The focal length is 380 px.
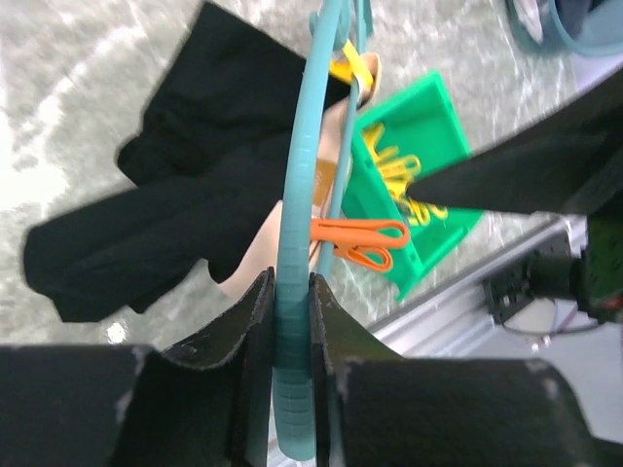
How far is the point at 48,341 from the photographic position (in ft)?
0.86

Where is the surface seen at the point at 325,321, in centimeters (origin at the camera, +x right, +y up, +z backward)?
(0.4, -2.1, -9.5)

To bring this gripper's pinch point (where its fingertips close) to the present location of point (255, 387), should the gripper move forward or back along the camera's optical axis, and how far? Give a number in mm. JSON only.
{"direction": "back", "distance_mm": 63}

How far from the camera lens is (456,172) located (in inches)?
6.09

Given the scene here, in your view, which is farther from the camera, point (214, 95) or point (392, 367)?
point (214, 95)

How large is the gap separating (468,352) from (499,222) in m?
0.18

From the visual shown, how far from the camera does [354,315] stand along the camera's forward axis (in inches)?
15.41

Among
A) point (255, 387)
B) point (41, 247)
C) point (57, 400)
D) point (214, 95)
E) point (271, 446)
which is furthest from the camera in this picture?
point (271, 446)

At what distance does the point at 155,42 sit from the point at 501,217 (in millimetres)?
456

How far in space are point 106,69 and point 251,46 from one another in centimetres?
11.9

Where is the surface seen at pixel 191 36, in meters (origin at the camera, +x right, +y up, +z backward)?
(-0.097, 0.163, -0.308)

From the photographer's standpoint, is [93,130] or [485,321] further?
[485,321]

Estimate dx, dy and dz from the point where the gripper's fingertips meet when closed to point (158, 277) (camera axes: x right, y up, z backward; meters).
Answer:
(-0.107, -0.013, -0.133)

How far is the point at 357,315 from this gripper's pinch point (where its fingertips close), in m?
0.26

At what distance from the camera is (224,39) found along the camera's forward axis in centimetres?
31.9

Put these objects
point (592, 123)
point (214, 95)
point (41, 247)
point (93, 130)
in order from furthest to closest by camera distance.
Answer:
point (214, 95) → point (93, 130) → point (41, 247) → point (592, 123)

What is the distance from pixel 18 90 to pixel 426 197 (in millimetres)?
275

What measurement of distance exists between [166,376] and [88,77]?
30.4 centimetres

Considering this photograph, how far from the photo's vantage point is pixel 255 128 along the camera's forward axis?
33.6 centimetres

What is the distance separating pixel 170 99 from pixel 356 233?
197mm

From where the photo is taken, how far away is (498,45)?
51.1cm

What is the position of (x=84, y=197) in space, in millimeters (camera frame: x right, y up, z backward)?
(-164, 28, -274)

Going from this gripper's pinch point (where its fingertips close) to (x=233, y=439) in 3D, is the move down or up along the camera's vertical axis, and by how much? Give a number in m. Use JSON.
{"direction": "down", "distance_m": 0.019}

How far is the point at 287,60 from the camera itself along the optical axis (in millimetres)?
345

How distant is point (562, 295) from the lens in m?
0.48

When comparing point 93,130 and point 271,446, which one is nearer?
point 93,130

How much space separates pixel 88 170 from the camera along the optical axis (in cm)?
27.5
